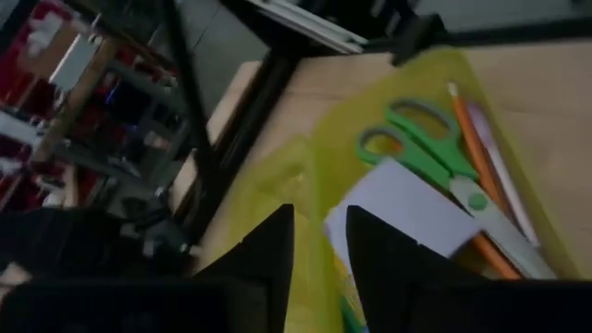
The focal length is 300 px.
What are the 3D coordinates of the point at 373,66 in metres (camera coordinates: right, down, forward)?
(0.083, -0.115, 0.330)

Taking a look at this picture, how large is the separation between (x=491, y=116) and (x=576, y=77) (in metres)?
0.051

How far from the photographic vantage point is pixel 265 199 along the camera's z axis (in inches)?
13.90

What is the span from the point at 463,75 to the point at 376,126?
7.9 cm

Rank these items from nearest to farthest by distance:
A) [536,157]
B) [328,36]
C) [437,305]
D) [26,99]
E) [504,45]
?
[437,305]
[536,157]
[504,45]
[328,36]
[26,99]

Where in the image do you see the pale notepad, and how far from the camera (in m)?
[398,208], 0.197 m

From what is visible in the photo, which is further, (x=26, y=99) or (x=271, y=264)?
(x=26, y=99)

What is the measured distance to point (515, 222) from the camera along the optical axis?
175mm

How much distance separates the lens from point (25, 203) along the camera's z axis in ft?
8.333

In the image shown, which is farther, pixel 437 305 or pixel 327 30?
pixel 327 30

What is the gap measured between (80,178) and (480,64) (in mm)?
2228

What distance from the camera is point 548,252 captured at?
164mm

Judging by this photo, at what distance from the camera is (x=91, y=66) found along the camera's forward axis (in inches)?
66.53

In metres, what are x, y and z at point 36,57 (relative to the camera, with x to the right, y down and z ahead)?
(-1.717, -0.735, 1.943)

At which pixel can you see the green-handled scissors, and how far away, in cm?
(417, 139), 24.3 cm

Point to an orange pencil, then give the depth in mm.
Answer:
(474, 152), 206 mm

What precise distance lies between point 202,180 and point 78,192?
166.8cm

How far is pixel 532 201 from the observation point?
7.07 inches

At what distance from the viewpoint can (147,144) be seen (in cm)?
242.6

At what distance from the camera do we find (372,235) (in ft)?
0.262
